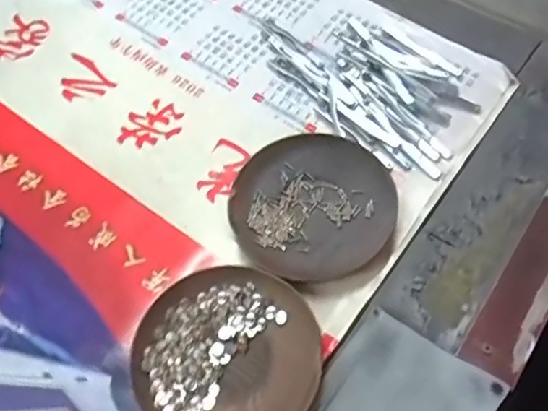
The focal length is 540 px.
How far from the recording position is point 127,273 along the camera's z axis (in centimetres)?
38.3

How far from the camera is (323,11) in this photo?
50.0 cm

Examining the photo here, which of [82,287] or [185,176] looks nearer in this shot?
[82,287]

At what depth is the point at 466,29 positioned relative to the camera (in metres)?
0.47

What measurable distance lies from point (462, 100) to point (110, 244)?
0.969 ft

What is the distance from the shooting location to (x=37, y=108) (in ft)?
1.51

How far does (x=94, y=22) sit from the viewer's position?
1.652 ft

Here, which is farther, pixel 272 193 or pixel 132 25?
pixel 132 25

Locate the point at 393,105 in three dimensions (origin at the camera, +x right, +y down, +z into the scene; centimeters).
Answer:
(9.5, -8.0, 42.4)

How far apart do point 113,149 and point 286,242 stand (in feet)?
0.54

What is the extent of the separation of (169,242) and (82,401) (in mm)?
118

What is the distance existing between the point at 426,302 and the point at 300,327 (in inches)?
3.44

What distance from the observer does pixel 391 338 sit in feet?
1.11

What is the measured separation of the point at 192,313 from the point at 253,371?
0.181 feet

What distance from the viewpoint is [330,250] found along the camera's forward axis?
1.220ft

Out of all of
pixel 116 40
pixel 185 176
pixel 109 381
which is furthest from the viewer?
pixel 116 40

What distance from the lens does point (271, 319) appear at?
0.35 metres

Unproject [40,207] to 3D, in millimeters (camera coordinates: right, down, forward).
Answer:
(-177, 2, 413)

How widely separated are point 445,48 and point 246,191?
221 mm

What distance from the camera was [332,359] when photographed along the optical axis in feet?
1.13

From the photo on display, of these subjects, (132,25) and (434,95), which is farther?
(132,25)

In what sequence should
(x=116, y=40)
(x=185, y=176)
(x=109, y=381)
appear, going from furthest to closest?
(x=116, y=40)
(x=185, y=176)
(x=109, y=381)

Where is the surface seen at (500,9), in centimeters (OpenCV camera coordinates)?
(20.5, -17.8, 48.3)
